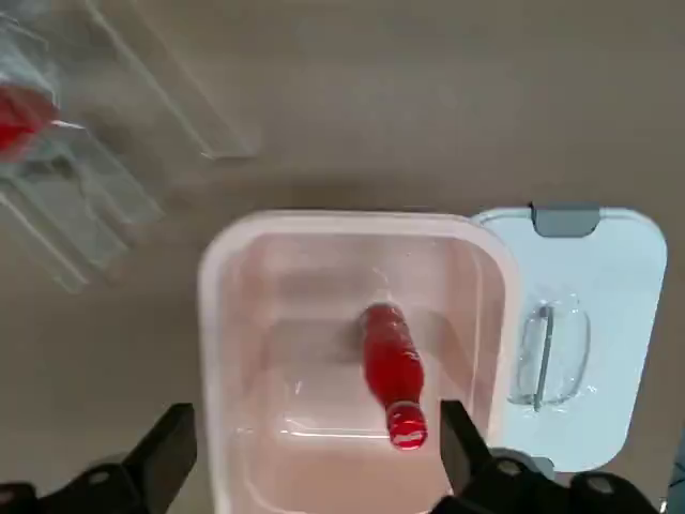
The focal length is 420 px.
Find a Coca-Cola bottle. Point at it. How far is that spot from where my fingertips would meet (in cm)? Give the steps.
Where the fingertips would meet: at (321, 404), depth ≈ 15.6 cm
Coca-Cola bottle: at (393, 359), depth ≈ 35.4 cm
Ahead = object depth - fingertip depth = 35.4 - 15.6 = 19.8 cm
Right of the fingertips ≈ 5.1 cm
Down from the fingertips ≈ 3.1 cm
Total distance = √(ahead² + right² + down²) = √(19.8² + 5.1² + 3.1²) = 20.7 cm
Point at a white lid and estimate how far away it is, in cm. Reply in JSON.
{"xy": [573, 429], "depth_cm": 49.2}
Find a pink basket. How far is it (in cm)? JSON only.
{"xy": [230, 354], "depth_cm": 34.4}
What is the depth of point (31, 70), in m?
0.39
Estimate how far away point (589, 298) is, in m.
0.45
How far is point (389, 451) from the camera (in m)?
0.49
